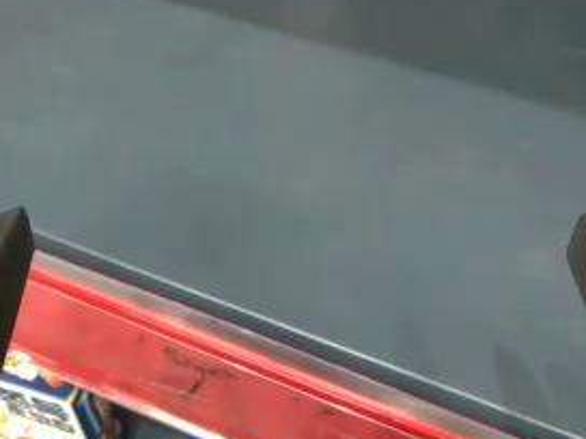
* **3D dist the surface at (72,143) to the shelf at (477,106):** 0.168 metres
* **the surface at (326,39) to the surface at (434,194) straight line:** 0.094 metres
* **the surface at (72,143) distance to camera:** 0.273 metres
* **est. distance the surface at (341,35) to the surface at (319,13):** 0.017 metres
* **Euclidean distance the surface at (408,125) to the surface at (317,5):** 0.082 metres
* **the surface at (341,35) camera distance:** 0.325 metres
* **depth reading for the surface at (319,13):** 0.333 metres
